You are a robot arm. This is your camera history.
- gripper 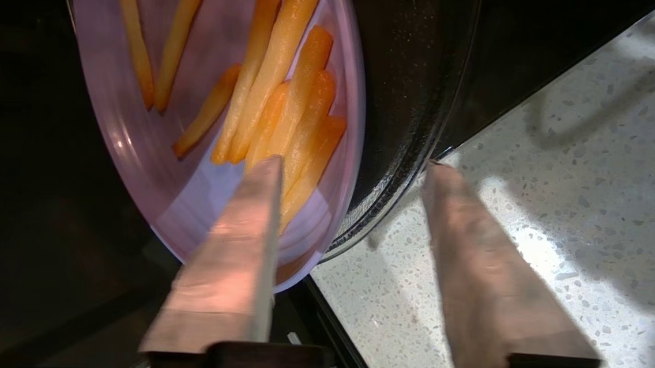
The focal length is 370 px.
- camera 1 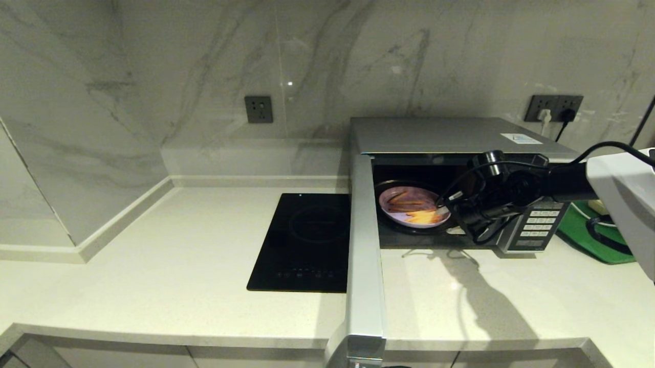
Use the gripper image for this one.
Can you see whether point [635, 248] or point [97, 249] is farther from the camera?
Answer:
Point [97, 249].
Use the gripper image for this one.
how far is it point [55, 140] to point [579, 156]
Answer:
Roughly 0.355 m.
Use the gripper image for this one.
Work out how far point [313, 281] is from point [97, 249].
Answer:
Roughly 0.169 m.
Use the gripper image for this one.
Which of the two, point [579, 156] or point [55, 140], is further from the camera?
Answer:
Point [55, 140].
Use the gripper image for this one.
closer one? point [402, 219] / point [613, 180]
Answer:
Point [613, 180].
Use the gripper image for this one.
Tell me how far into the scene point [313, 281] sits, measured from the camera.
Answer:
Roughly 0.282 m.
